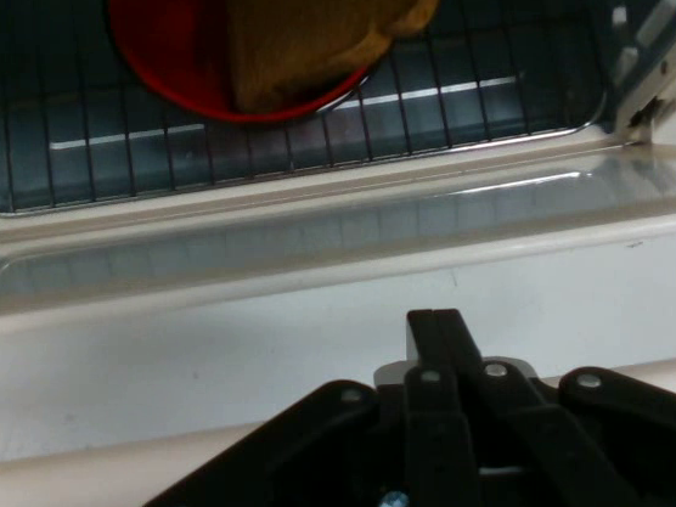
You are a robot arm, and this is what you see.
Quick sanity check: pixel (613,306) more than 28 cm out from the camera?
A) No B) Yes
B)
